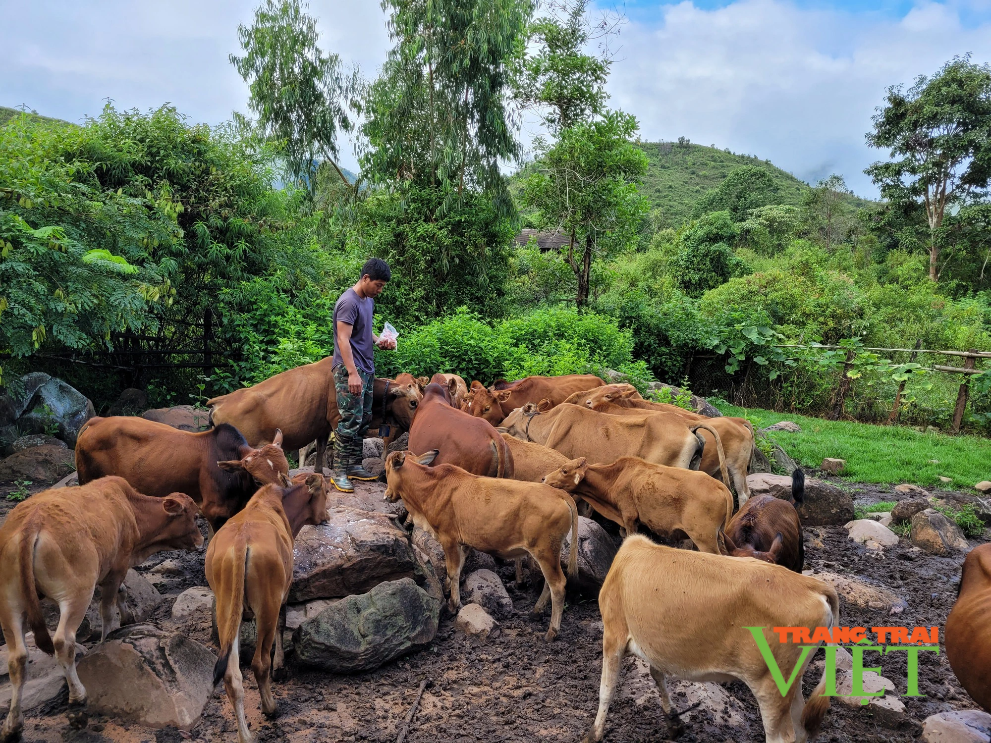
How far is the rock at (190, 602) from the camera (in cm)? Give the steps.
Edges: (173, 604), (212, 604)
Actual size ~ 30.8 cm
Size in pixels = 212 - 173 = 39 px
Focal length ~ 640 px
Depth = focal length * actual size / size in pixels = 640 * 30.8 / 39 = 505.4 cm
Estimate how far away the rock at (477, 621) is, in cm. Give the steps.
Edges: (458, 613), (498, 634)
Actual size ~ 35.6 cm
Size in pixels = sqrt((498 - 458)**2 + (634 - 613)**2) = 45 px
Depth = focal length * actual size / size in pixels = 640 * 35.6 / 45 = 506.3 cm
